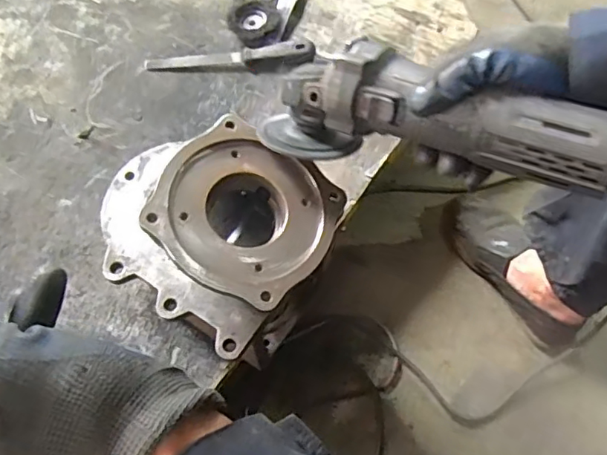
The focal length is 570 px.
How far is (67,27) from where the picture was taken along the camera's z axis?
0.953 m

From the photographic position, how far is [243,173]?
523 millimetres

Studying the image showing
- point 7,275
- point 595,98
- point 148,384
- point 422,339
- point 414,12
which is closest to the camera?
point 148,384

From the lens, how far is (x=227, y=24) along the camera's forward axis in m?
0.935

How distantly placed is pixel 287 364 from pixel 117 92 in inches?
19.48

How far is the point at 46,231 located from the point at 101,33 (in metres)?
0.370

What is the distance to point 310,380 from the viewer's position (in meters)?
0.803

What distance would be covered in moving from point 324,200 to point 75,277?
1.306ft

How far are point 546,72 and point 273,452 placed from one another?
1.025 ft

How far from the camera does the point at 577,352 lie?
2.675 feet

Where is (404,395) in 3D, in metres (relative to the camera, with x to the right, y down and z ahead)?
(0.142, 0.238, 0.794)

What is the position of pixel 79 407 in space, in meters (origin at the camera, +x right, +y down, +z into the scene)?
(-0.088, 0.071, 0.217)

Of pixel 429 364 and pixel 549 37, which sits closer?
pixel 549 37

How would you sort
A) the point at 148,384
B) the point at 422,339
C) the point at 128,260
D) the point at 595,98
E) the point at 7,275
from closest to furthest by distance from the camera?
the point at 148,384 → the point at 595,98 → the point at 128,260 → the point at 7,275 → the point at 422,339

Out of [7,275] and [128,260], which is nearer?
[128,260]

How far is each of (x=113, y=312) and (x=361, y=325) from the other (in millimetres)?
352

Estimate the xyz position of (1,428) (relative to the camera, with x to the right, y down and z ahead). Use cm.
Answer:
(-11.6, 7.7, 21.1)

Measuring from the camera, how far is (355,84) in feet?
1.470

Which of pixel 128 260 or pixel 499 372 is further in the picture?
pixel 499 372

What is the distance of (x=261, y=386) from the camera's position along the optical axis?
0.791m

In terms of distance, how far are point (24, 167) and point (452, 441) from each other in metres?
0.719

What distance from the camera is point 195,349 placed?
68.8 cm

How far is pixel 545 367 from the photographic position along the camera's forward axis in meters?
0.814
